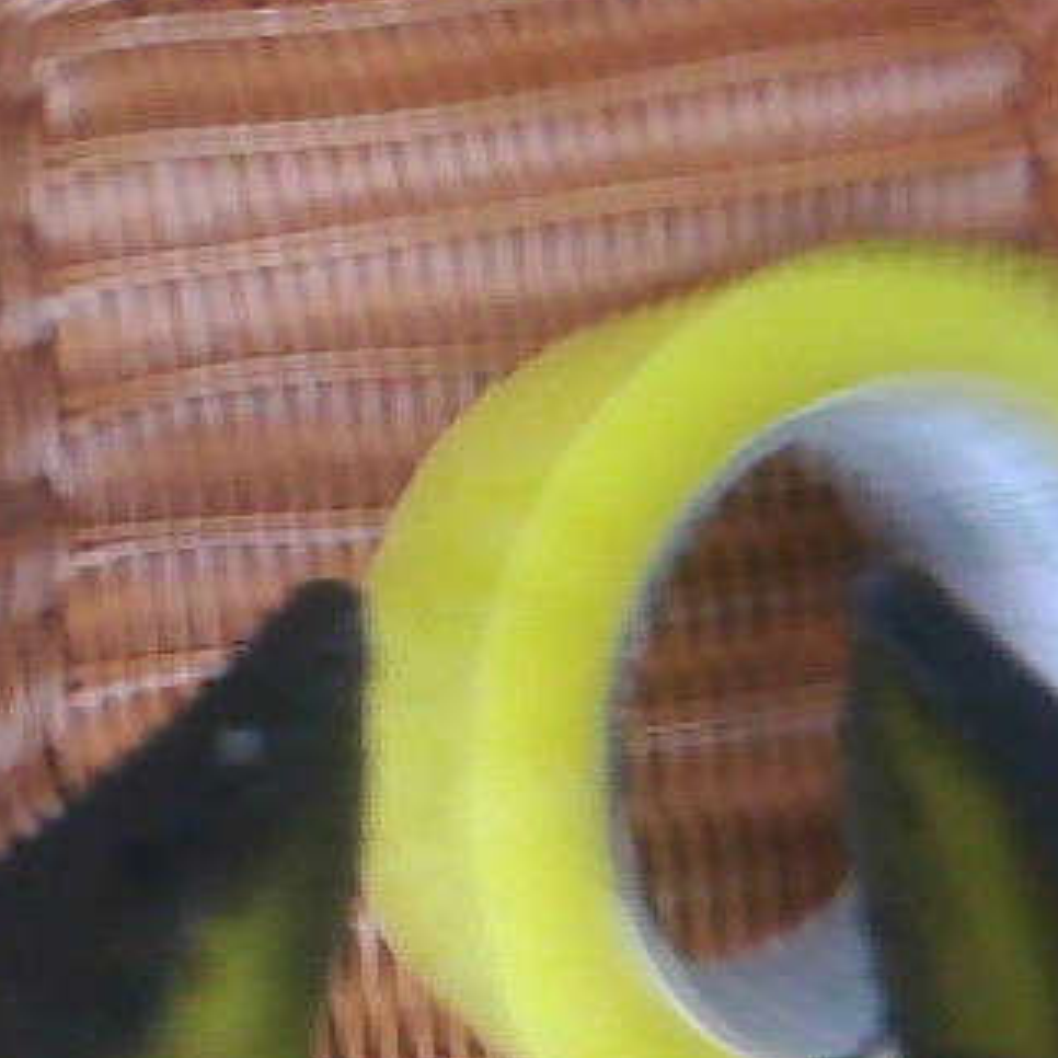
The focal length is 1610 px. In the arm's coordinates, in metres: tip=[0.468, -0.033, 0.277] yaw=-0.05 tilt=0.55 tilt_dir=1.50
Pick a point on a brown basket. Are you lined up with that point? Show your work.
Brown basket: pixel (211, 27)
Where the gripper would land: (566, 715)
Gap right in the image ≈ -0.061 m
Gap up in the image ≈ 0.106 m
Image right, in the arm's axes = (cos(yaw), sin(yaw)) = (cos(-0.05), sin(-0.05)) = (0.999, -0.050)
Image up, in the arm's axes = (-sin(yaw), cos(yaw)) = (0.050, 0.999)
Move = gap right × image right + gap up × image up = -0.061 × (0.999, -0.050) + 0.106 × (0.050, 0.999) = (-0.056, 0.109) m
Target = tip + move = (0.468, -0.033) + (-0.056, 0.109) = (0.412, 0.076) m
Distance to move = √((-0.056)² + 0.109²) = 0.123 m
Lined up (within 0.02 m)? 0.123 ≥ 0.02, so no
